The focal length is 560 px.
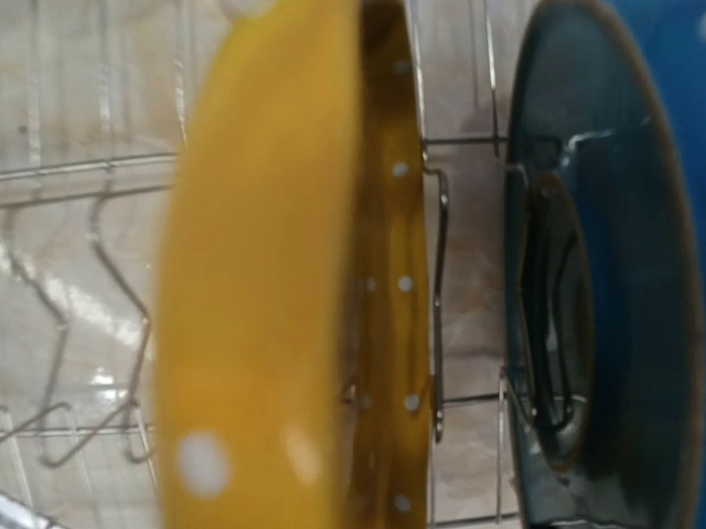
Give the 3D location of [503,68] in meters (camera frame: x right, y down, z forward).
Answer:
(0.069, -0.087, 0.237)

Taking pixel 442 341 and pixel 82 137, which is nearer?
pixel 82 137

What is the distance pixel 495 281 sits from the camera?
9.87 inches

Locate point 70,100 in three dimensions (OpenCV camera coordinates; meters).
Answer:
(-0.119, -0.070, 0.222)

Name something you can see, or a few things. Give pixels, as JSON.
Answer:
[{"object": "blue plate", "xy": [596, 276]}, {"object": "orange plate", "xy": [265, 276]}]

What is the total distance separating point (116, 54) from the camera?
221mm

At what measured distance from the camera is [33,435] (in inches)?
9.53

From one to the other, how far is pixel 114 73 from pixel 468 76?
153 mm

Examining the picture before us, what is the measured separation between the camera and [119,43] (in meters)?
0.22

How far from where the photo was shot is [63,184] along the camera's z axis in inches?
8.94

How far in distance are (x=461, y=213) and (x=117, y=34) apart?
168mm

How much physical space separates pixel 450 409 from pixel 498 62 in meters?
0.16

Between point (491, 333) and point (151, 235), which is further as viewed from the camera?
point (491, 333)

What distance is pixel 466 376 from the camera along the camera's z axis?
0.841 feet

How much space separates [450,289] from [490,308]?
2.1cm

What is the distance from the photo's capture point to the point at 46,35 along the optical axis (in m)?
0.22

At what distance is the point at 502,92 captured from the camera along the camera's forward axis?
9.39 inches
